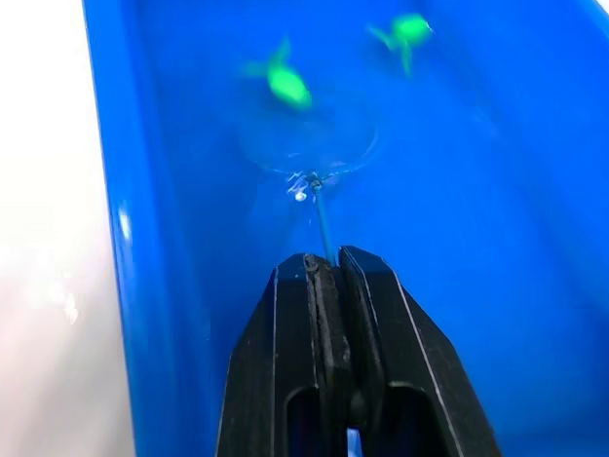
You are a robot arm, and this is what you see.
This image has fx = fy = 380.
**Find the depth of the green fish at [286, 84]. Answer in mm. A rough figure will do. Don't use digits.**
One hundred sixty-eight millimetres.

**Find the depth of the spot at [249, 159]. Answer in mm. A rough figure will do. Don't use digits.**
One hundred sixty millimetres.

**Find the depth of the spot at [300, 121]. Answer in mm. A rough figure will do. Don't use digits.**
One hundred seventy millimetres.

